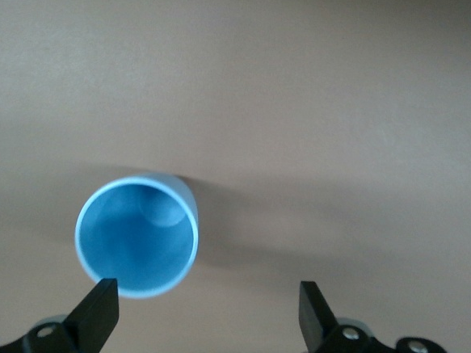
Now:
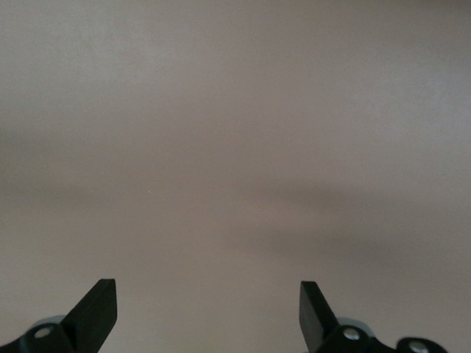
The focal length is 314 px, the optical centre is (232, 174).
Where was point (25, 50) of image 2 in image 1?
out of view
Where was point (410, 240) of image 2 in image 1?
out of view
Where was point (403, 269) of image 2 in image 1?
out of view
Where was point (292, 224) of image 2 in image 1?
out of view
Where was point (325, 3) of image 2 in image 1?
[313, 62]
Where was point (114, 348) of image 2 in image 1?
out of view
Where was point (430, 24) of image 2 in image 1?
out of view
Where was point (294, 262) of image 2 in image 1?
out of view
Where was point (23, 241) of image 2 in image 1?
out of view
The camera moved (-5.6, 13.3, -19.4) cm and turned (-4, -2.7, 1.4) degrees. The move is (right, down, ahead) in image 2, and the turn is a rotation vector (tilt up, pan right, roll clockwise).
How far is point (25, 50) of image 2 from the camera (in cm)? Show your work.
Match in image 1: out of view, so can't triangulate
Depth ≈ 48.4 cm
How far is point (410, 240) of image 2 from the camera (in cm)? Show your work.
Match in image 1: out of view, so can't triangulate
Depth ≈ 55.1 cm
